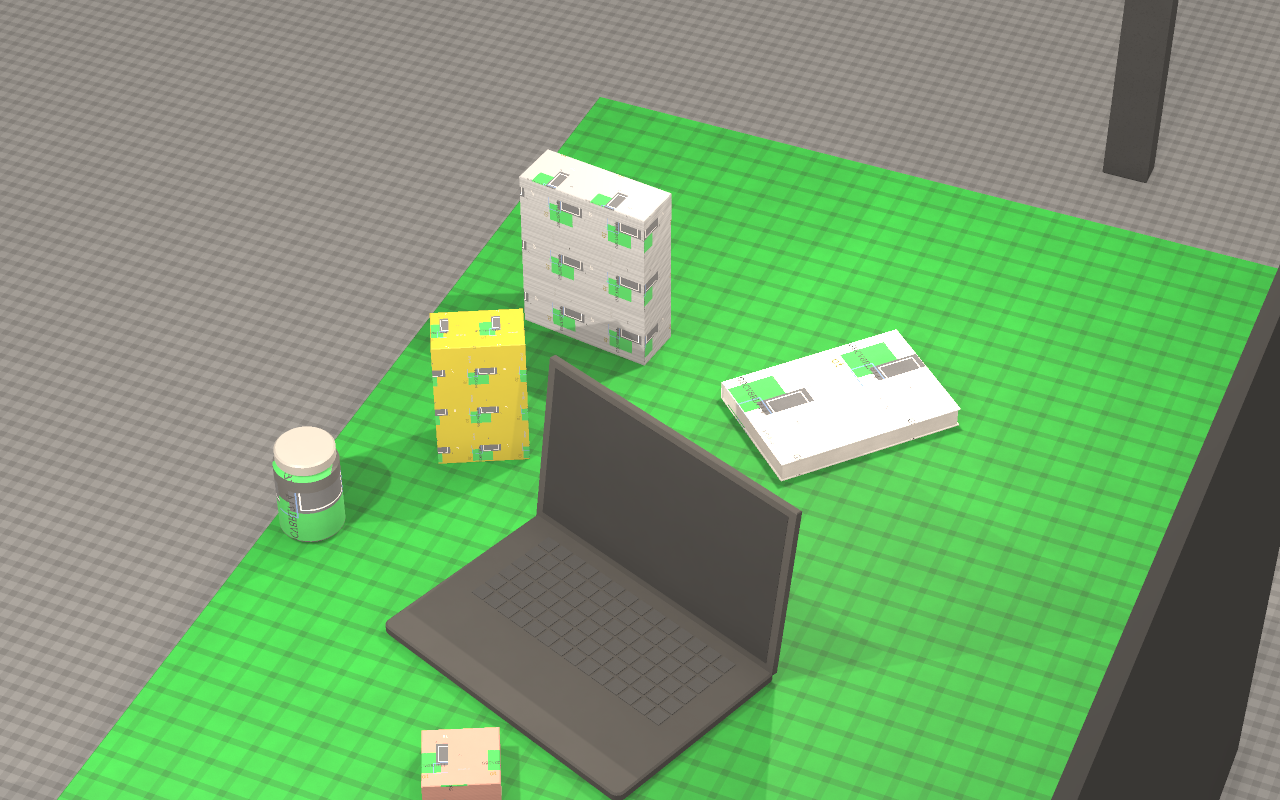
Check whether pixel <2, 9> lies at a greater depth than the laptop @ <617, 594>.
Yes.
Tell me the distance from the camera to the jar @ <308, 484>. Report lengths in meters. Tell me briefly.
Somewhere near 2.86 m.
Depth-wise, pixel <1198, 309> or the box @ <461, 764>: which comes first? Tell me briefly.
The box @ <461, 764>.
Tell me which of pixel <655, 487> and pixel <375, 377> sits nearer to the lens. Tell me briefly.
Should be pixel <655, 487>.
